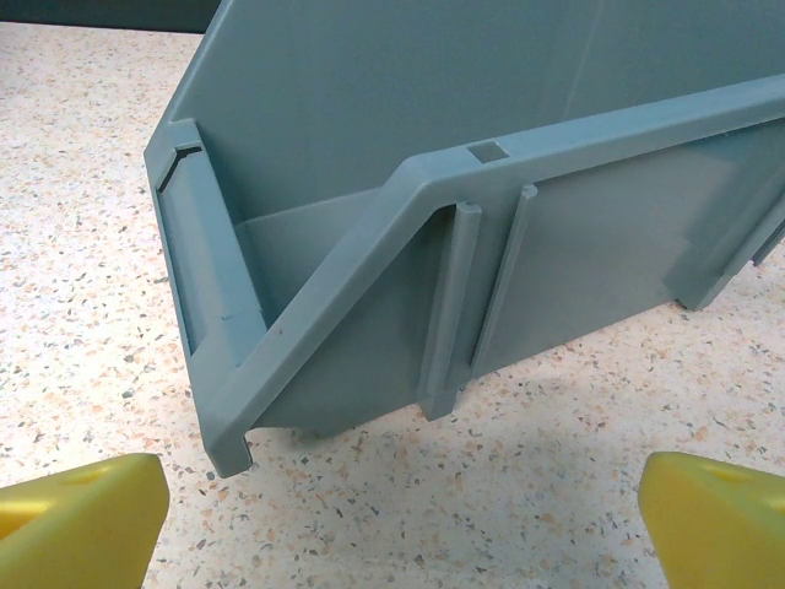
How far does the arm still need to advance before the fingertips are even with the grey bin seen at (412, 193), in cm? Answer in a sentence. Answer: Projected onto the approach axis, the distance from the fingertips to the grey bin seen at (412, 193) comes to 2.5 centimeters.
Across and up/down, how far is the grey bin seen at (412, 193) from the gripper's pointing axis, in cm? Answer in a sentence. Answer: The sideways and vertical offset from the gripper's axis to the grey bin seen at (412, 193) is 0.2 centimeters to the right and 4.9 centimeters up.
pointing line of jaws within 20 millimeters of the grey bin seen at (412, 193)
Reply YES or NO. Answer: NO.
